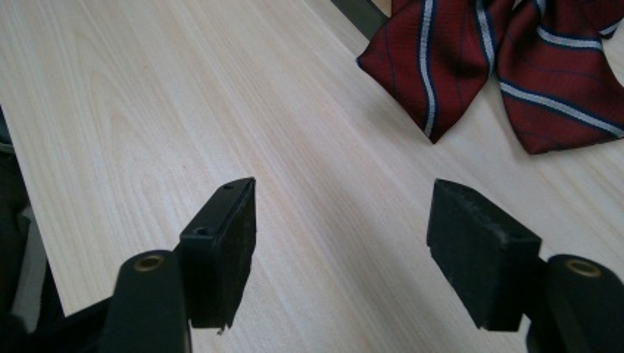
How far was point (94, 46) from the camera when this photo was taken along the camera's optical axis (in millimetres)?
227

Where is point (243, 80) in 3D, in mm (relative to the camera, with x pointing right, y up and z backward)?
(-42, 60, -199)

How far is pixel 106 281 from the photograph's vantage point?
0.577 feet

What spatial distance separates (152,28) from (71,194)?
124 mm

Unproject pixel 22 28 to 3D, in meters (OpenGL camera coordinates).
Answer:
(-0.221, 0.113, -0.244)

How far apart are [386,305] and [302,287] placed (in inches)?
1.63

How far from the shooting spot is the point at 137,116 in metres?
0.20

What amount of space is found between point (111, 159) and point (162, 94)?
0.169 ft

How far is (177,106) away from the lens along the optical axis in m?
0.20

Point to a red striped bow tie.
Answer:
(508, 59)

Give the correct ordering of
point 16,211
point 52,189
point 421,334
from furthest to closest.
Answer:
point 16,211 > point 52,189 > point 421,334

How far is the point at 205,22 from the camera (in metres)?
0.22

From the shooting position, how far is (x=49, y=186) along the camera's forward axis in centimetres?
20.0

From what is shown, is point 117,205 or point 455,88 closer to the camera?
point 455,88

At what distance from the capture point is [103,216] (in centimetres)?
18.8

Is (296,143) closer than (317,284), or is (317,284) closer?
(317,284)

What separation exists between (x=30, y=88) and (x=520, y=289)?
0.30m

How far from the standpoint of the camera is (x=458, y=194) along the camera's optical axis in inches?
3.38
